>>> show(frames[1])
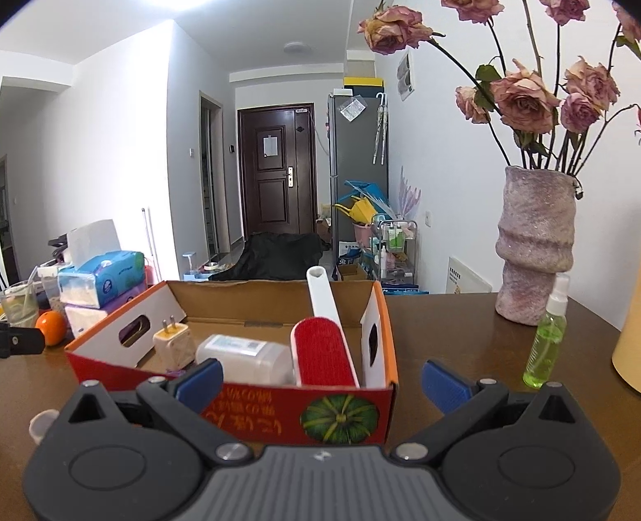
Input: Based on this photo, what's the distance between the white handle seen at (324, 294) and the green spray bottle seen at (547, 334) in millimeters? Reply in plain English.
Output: It comes to 256 mm.
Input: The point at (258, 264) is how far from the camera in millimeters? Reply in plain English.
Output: About 1707 mm.
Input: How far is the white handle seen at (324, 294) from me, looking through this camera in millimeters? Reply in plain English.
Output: About 358 mm from the camera.
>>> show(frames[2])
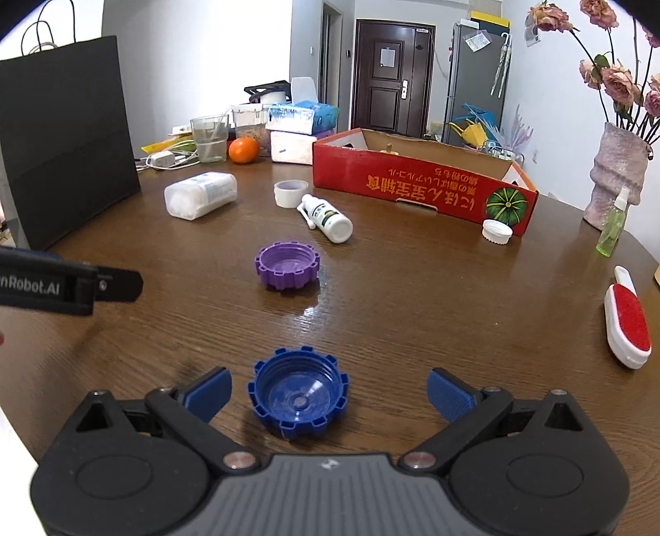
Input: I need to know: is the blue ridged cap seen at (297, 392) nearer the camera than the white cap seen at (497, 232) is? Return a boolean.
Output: True
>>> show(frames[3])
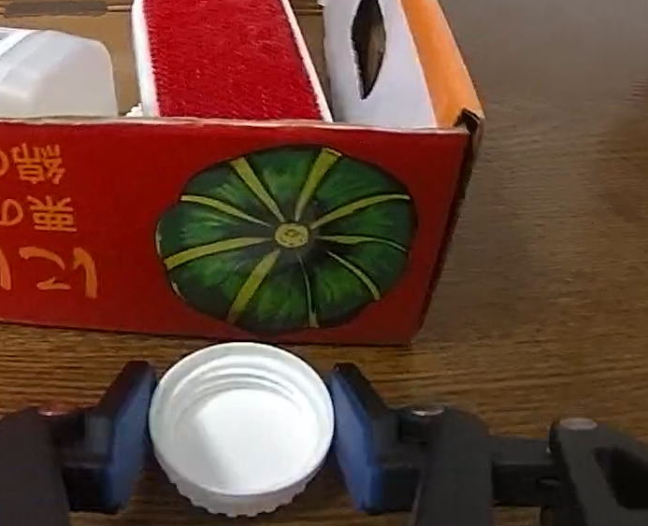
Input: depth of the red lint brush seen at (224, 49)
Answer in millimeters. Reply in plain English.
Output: It's roughly 203 mm from the lens.
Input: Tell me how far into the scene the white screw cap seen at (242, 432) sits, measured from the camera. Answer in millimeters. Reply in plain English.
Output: About 140 mm from the camera.
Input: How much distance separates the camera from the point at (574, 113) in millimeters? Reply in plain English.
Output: 296 mm.
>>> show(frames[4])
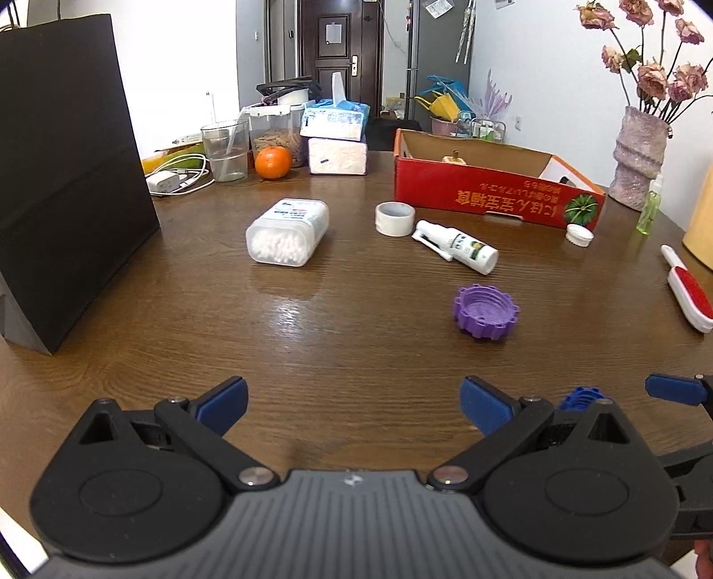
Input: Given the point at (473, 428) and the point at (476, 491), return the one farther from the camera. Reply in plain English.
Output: I think the point at (473, 428).
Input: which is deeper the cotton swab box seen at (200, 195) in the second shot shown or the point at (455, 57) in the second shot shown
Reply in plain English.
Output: The point at (455, 57) in the second shot shown is further.
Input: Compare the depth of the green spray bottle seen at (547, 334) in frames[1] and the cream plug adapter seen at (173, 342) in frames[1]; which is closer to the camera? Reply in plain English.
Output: The closer one is the green spray bottle.
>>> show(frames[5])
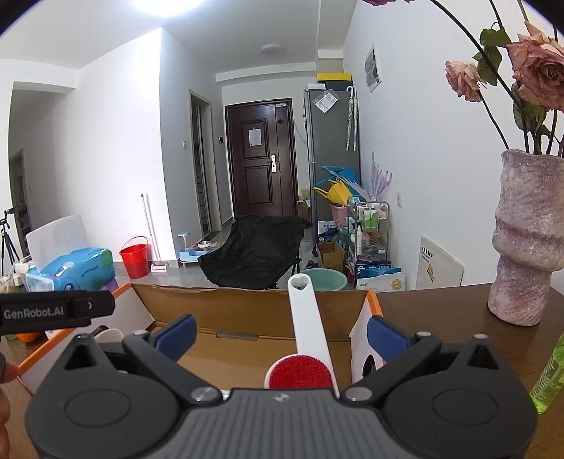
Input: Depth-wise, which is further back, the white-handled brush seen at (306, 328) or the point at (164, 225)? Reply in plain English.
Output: The point at (164, 225), I'd say.
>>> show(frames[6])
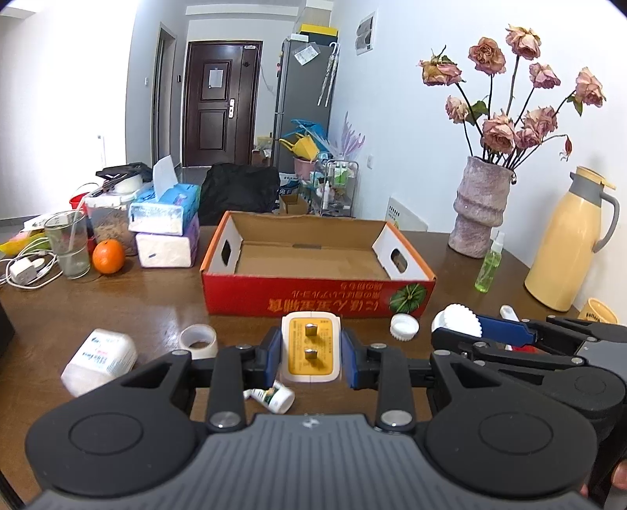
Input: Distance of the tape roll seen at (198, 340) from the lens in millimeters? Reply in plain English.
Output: Around 327 mm.
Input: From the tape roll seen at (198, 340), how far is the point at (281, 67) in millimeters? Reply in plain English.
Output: Just about 2950 mm.
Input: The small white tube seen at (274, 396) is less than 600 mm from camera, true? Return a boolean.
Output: True
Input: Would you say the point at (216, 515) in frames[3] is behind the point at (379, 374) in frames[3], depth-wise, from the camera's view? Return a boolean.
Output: False
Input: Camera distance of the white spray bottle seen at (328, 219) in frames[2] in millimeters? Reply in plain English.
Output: 302 mm from the camera.
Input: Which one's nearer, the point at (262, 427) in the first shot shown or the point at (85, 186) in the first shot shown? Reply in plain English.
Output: Should be the point at (262, 427) in the first shot shown.
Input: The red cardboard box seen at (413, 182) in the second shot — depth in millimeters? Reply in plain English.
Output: Approximately 383 mm.
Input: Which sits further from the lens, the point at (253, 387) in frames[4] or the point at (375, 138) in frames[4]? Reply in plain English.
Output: The point at (375, 138) in frames[4], it's more distant.
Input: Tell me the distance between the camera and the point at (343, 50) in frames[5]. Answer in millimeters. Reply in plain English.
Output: About 2516 mm from the camera.
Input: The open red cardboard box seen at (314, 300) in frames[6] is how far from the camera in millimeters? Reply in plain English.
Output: Depth: 386 mm.
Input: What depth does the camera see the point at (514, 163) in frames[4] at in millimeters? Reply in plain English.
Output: Approximately 571 mm.
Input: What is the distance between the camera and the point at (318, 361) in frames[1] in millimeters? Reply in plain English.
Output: Close to 263 mm.
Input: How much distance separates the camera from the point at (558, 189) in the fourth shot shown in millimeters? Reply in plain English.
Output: 384 mm.
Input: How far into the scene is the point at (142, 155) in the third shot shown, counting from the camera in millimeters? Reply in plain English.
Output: 138 mm from the camera.
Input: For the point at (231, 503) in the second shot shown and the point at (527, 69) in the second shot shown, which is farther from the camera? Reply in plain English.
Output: That's the point at (527, 69) in the second shot shown.
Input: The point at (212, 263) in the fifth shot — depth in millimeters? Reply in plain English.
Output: Around 1449 mm.
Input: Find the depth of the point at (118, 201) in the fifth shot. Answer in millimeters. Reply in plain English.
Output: About 2410 mm from the camera.
